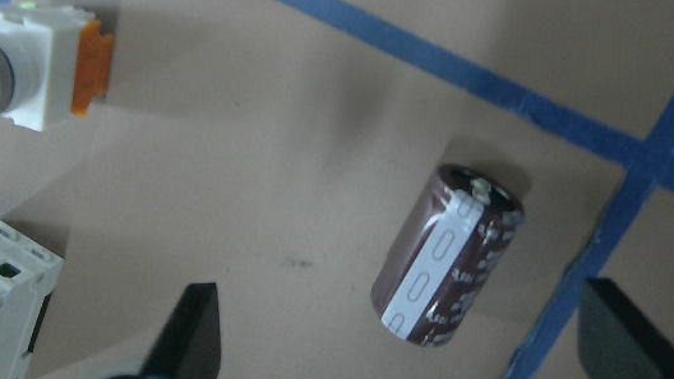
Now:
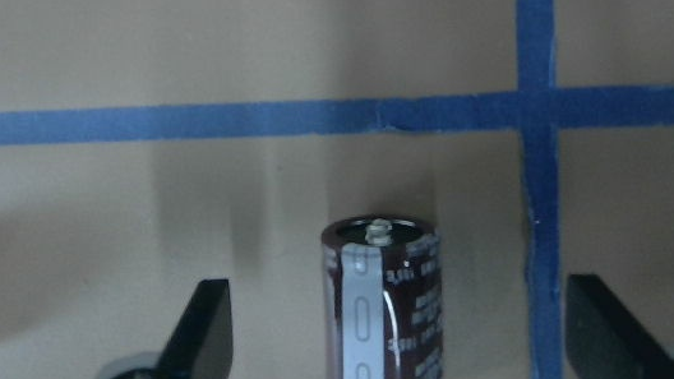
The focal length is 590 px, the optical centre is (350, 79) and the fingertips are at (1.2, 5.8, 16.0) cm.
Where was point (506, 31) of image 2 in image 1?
[663, 93]
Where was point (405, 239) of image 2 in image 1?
[501, 207]
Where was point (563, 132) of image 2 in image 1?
[660, 188]
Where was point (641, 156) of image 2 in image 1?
out of view
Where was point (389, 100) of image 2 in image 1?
[538, 96]
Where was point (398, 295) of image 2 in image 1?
[479, 243]
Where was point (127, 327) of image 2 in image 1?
[247, 151]
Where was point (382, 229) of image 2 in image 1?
[483, 188]
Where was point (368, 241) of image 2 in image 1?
[474, 194]
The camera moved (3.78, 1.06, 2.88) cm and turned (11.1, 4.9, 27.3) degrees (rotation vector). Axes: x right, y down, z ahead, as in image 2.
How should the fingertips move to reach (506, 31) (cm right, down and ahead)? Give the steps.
In image 1: (663, 93)
Lens distortion: small
With the camera's turn undone = (663, 93) rotated by (-11.1, -4.9, -27.3) degrees = (602, 72)
Shift in x = 602 - 506 = 96 px
Pixels from centre = 602 - 350 = 252 px
Depth = (focal length × move right - pixels from centre × move ahead) / shift = (590 × 3.78 - 252 × 2.88) / 96 = (2230.2 - 725.76) / 96 = 1504.44 / 96 = 15.7 cm
Right of the camera = (x - centre x) × depth / focal length = (506 - 350) × 15.7 / 590 = 4.2 cm
Down from the camera = (y - centre y) × depth / focal length = (31 - 79) × 15.7 / 590 = -1.3 cm
From the fingertips = (right, down, depth) - fingertips = (4.2, -1.3, 15.7) - (1.2, 5.8, 16.0) = (3.0, -7.1, -0.3) cm
Between the fingers? no
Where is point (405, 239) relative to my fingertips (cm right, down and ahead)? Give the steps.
In image 1: (501, 207)
Lens distortion: small
With the camera's turn undone = (501, 207) rotated by (-11.1, -4.9, -27.3) degrees = (526, 248)
Shift in x = 526 - 405 = 121 px
Pixels from centre = 526 - 350 = 176 px
Depth = (focal length × move right - pixels from centre × move ahead) / shift = (590 × 3.78 - 176 × 2.88) / 121 = (2230.2 - 506.88) / 121 = 1723.32 / 121 = 14.2 cm
Right of the camera = (x - centre x) × depth / focal length = (405 - 350) × 14.2 / 590 = 1.3 cm
Down from the camera = (y - centre y) × depth / focal length = (239 - 79) × 14.2 / 590 = 3.9 cm
From the fingertips = (right, down, depth) - fingertips = (1.3, 3.9, 14.2) - (1.2, 5.8, 16.0) = (0.1, -1.9, -1.8) cm
Between the fingers? no
